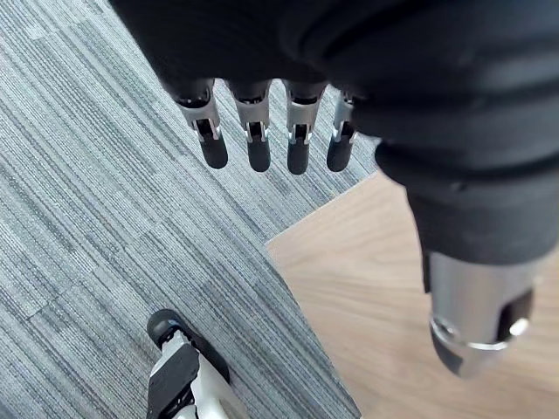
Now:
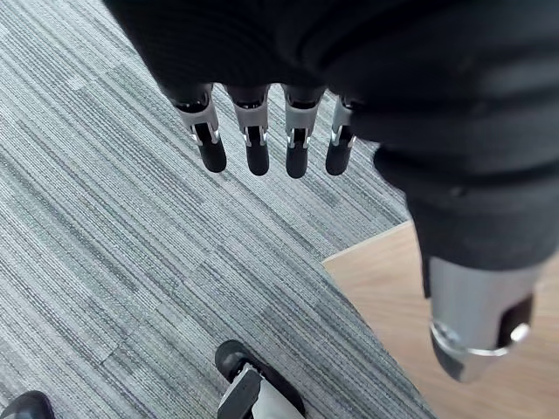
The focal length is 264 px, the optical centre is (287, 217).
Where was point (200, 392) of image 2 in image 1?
[128, 355]
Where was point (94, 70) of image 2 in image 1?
[56, 21]
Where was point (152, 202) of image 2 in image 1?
[101, 165]
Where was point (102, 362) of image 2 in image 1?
[29, 318]
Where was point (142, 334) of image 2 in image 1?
[75, 295]
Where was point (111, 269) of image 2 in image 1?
[49, 226]
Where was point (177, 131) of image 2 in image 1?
[137, 97]
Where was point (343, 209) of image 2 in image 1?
[294, 199]
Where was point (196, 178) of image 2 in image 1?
[151, 148]
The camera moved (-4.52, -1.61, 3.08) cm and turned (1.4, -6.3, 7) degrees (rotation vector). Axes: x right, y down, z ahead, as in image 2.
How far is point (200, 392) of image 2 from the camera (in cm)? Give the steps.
Match in image 1: (128, 355)
Lens distortion: small
Corrected for the turn = (128, 355) rotated by (-1.4, 6.3, -7) degrees = (181, 372)
Disparity in y = 372 - 392 = -20 px
Pixels from centre = 372 - 217 = 155 px
Depth = (focal length * move down - pixels from centre * move ahead) / disparity = (264 * (-1.61) - 155 * 3.08) / (-20) = (-425.04 - 477.4) / (-20) = -902.44 / (-20) = 45.1 cm
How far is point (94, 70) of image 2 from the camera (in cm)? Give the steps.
Match in image 1: (56, 21)
Lens distortion: small
Corrected for the turn = (56, 21) rotated by (-1.4, 6.3, -7) degrees = (87, 72)
Disparity in x = 87 - 94 = -7 px, too small to triangulate
Depth: about 57.7 cm
